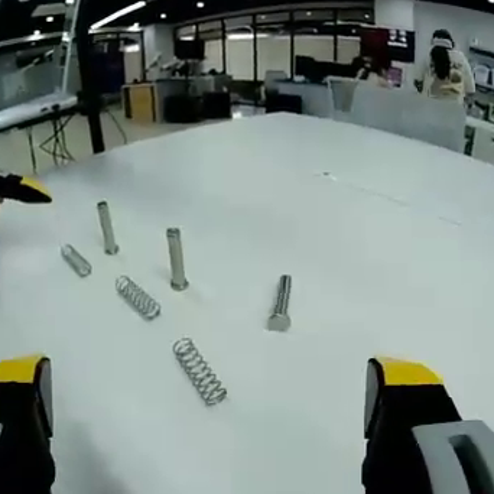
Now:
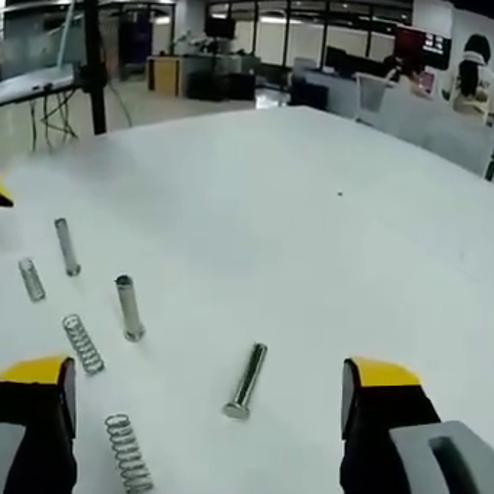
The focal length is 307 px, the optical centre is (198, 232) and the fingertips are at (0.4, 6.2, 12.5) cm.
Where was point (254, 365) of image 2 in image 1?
[284, 289]
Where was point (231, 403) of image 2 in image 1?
[274, 315]
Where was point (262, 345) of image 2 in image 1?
[287, 276]
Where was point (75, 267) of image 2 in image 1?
[114, 247]
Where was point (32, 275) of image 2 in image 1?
[75, 256]
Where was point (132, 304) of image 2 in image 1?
[179, 255]
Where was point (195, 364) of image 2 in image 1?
[236, 297]
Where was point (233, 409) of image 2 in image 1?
[276, 320]
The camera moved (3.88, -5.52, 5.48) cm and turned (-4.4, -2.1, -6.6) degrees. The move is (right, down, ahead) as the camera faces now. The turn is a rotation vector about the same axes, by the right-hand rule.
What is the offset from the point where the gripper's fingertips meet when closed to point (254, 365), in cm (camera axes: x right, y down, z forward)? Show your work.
Match in image 1: (284, 289)
Lens distortion: too large to triangulate
Estimated depth ~ 19.8 cm
Right of the camera ~ 3.9 cm
Down from the camera ~ 9.3 cm
Offset = (right, down, depth) - fingertips = (3.9, 9.3, 19.8) - (0.4, 6.2, 12.5) = (3.5, 3.1, 7.3) cm
Would the fingertips close on that exact spot? no
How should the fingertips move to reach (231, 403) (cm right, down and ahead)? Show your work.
Match in image 1: (274, 315)
Lens distortion: too large to triangulate
Estimated depth ~ 17.4 cm
Right of the camera ~ 2.1 cm
Down from the camera ~ 11.0 cm
Offset = (right, down, depth) - fingertips = (2.1, 11.0, 17.4) - (0.4, 6.2, 12.5) = (1.7, 4.8, 4.9) cm
Would the fingertips close on that exact spot? no
